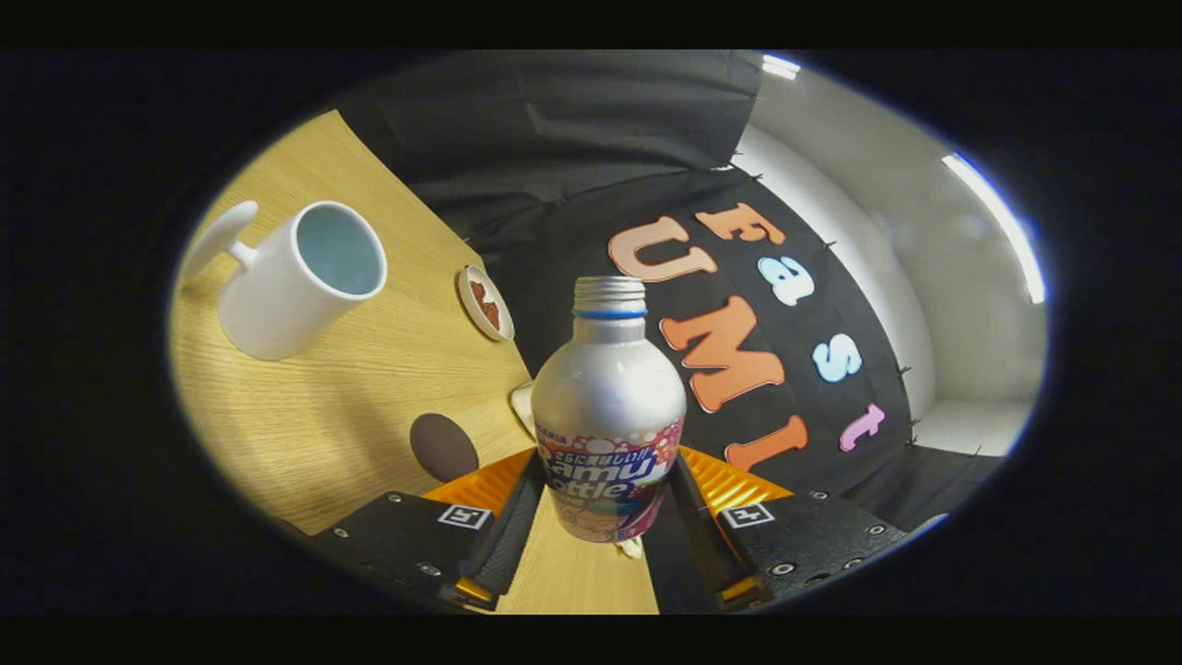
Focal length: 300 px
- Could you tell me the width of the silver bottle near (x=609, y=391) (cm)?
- 5.8 cm
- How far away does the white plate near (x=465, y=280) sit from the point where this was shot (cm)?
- 45.6 cm.
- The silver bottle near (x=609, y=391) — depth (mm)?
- 100 mm.
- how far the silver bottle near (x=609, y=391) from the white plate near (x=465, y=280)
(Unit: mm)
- 444 mm
